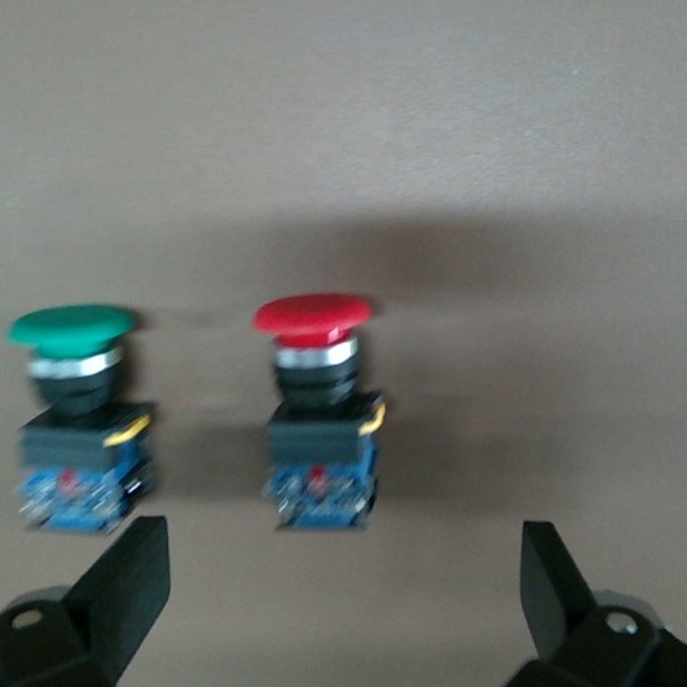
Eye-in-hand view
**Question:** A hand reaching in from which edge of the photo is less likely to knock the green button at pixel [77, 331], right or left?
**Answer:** right

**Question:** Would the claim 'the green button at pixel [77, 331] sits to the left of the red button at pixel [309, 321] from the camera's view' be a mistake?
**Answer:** no

